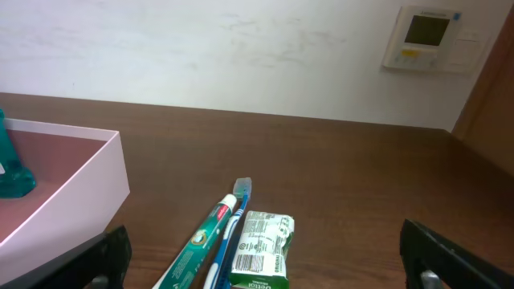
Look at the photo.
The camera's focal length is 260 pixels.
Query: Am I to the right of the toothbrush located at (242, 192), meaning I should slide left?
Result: Yep.
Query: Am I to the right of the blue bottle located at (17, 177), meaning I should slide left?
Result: Yep.
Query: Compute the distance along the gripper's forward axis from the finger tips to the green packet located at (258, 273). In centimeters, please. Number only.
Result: 9.1
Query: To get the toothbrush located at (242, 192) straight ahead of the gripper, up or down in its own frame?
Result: down
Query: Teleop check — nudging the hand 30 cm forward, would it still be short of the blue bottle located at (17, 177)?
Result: Nope.
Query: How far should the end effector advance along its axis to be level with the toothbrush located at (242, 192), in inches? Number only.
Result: 8.7
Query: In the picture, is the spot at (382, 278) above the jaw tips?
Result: Nope.
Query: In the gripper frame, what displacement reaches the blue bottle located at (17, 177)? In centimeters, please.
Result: left: 28.4, down: 9.4 and forward: 18.9
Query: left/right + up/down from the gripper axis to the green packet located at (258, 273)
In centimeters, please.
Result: right: 0.3 and down: 13.1
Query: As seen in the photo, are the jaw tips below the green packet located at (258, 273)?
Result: Nope.
